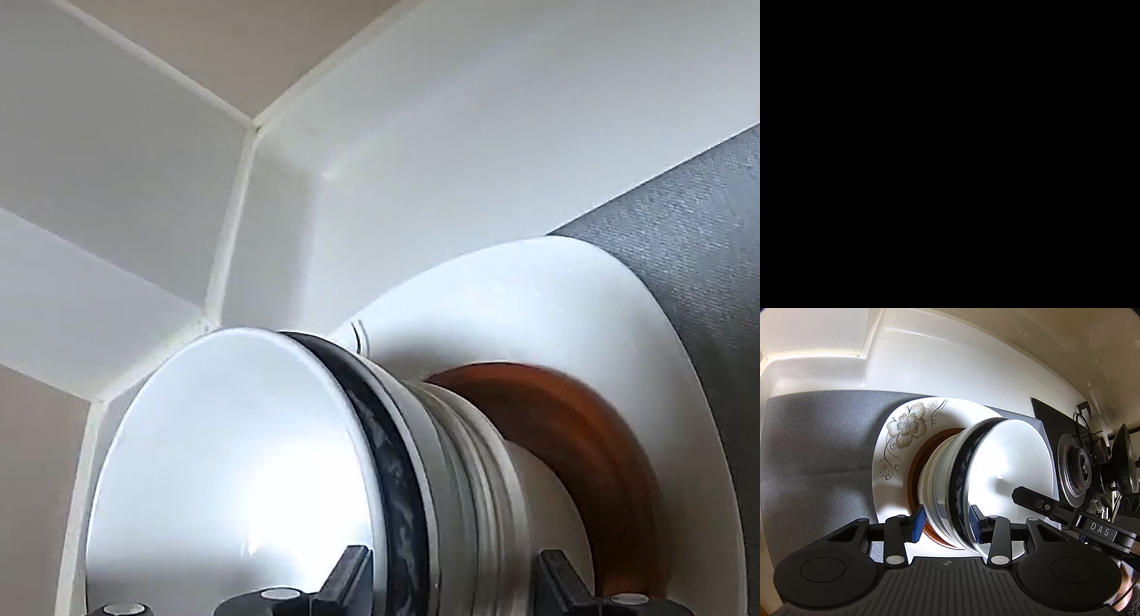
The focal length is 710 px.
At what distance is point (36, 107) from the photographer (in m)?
0.343

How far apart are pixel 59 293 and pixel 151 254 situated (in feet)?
0.186

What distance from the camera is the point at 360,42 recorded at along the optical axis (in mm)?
394

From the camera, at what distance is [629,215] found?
0.836ft

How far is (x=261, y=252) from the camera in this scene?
1.356 ft

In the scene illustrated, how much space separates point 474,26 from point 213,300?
0.203 m

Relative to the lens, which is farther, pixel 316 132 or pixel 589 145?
pixel 316 132

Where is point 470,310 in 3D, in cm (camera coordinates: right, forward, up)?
(3.1, 24.8, -0.1)

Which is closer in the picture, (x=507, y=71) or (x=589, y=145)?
(x=589, y=145)

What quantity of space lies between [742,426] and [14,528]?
39.8 cm

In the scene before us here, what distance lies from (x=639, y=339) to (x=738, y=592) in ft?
0.246

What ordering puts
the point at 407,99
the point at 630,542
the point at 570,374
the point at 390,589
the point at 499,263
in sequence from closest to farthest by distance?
the point at 390,589
the point at 630,542
the point at 570,374
the point at 499,263
the point at 407,99

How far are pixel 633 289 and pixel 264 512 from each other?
0.118 metres

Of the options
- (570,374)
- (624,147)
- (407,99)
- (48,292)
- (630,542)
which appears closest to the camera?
(630,542)

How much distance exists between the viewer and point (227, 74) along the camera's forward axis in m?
0.424

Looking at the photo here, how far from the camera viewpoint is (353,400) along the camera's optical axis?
135 mm

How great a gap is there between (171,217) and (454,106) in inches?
6.52

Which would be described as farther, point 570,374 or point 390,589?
point 570,374

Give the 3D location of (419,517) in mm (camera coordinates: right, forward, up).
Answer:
(7, 128, -38)

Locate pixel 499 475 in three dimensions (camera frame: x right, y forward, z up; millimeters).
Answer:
(25, 148, -35)

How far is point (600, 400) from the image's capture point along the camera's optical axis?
19.8 cm

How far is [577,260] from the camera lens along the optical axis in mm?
212

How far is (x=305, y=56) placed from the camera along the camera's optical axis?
411 millimetres
